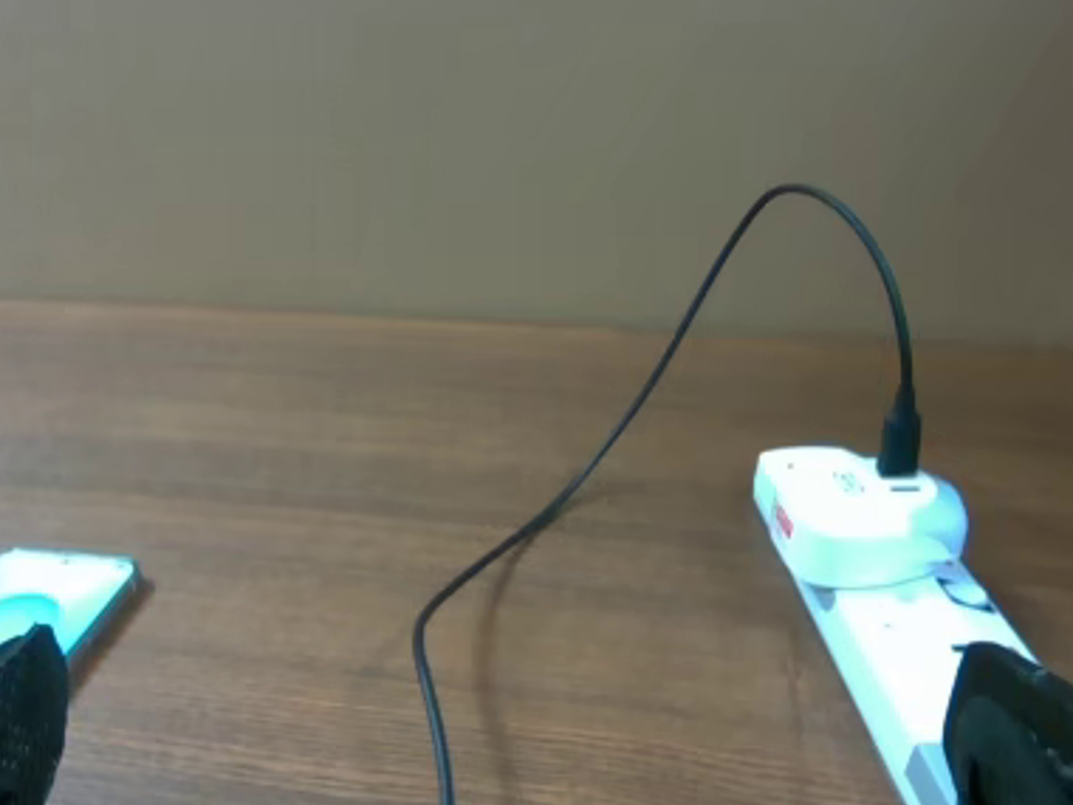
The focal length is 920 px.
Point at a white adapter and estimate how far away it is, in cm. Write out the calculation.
Location: (865, 529)
Edges: (838, 667), (985, 595)
Apparent size = √((985 - 838)² + (667 - 595)²) = 164 px
Real size ≈ 6.5 cm
Distance from the camera = focal length · real size / apparent size = 920 · 6.5 / 164 = 36.5 cm
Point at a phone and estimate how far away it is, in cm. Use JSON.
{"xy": [60, 588], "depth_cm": 37.6}
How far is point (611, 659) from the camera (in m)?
0.355
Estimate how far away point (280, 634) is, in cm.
36.7
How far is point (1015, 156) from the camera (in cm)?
57.0
